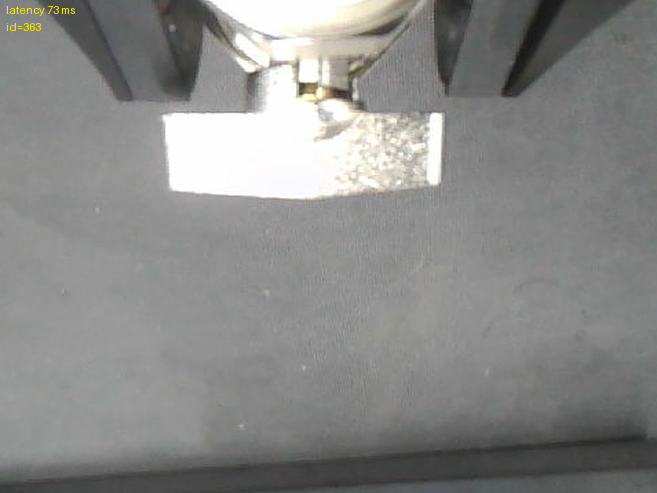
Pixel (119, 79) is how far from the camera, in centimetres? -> 10.9 cm from the camera.
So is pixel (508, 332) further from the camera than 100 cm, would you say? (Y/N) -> N
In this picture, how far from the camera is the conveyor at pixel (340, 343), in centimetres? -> Depth: 71.1 cm.
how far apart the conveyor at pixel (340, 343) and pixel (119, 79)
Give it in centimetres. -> About 61.8 cm, straight-line.
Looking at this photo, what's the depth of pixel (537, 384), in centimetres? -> 75.2 cm from the camera.
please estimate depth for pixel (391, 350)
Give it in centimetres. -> 71.7 cm, roughly.
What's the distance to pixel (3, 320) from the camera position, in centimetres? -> It's about 69.0 cm away.
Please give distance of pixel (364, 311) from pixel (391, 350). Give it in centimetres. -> approx 6.6 cm
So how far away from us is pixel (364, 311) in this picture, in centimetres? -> About 68.0 cm.
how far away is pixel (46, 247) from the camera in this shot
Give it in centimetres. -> 62.6 cm, roughly.
